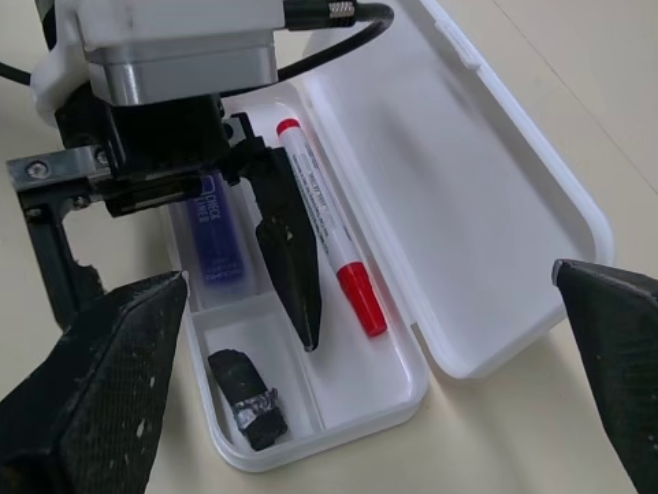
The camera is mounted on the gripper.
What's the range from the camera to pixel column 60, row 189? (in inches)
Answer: 6.4 in from the camera.
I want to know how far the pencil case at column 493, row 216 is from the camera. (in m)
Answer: Around 0.194 m.
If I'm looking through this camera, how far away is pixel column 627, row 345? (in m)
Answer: I'd say 0.081 m.
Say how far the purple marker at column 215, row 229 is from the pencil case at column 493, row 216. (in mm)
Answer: Around 122 mm, point to point.
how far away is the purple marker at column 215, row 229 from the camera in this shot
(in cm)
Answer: It's about 24.5 cm away.
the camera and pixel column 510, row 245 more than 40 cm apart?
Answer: no
